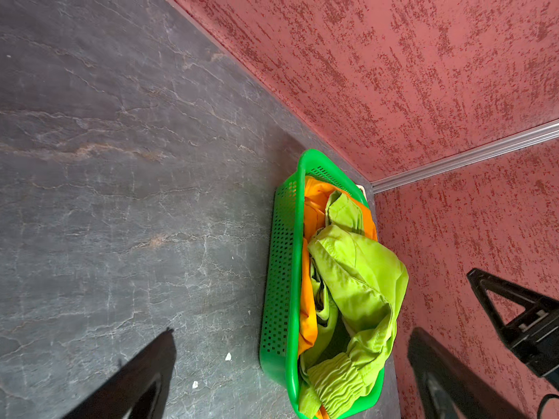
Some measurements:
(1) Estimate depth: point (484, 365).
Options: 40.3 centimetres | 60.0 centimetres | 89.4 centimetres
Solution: 60.0 centimetres
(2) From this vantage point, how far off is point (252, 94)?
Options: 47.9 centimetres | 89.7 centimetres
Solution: 47.9 centimetres
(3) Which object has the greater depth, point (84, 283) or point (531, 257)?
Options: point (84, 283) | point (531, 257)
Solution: point (531, 257)
